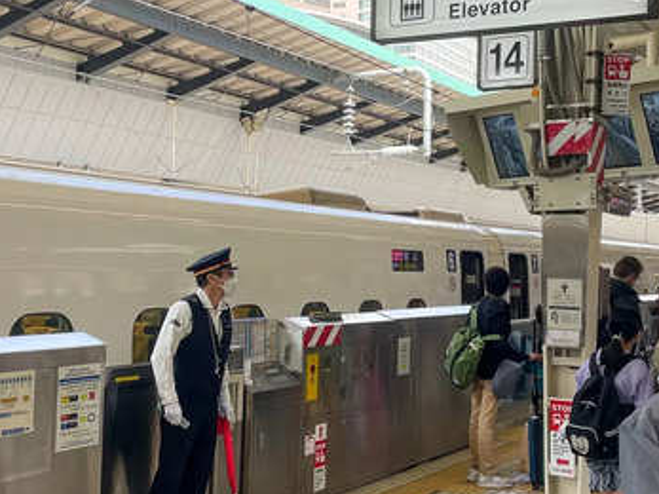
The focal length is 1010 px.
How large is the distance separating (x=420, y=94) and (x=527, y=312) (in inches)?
309

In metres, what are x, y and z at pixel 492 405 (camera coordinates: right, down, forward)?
(1.29, 1.25, 7.94)

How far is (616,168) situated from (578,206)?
1.45 m

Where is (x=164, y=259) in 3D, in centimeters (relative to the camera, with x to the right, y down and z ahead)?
(-111, 8, 682)

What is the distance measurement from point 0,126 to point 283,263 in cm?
788

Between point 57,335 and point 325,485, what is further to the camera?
point 325,485

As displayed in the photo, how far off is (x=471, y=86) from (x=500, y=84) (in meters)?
15.2

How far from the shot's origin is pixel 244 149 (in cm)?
1934

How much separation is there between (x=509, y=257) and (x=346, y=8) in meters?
38.1

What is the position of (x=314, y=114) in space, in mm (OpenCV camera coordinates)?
(-312, -2763, 21140)

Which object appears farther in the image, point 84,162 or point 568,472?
point 84,162

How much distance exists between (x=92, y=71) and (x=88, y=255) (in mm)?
10424

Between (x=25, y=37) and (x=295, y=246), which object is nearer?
(x=295, y=246)

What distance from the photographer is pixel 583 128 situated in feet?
19.8

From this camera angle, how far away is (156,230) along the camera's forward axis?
22.1 feet

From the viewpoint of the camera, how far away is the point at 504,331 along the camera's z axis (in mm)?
7837

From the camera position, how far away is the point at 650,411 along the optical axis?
1556 mm

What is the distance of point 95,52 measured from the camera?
619 inches

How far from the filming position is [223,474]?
6.26 meters

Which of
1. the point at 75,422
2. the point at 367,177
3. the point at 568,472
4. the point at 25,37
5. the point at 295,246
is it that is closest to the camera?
the point at 75,422

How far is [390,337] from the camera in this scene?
26.1ft

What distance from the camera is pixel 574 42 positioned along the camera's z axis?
6.34 m

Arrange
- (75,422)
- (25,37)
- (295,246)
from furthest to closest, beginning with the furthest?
(25,37)
(295,246)
(75,422)
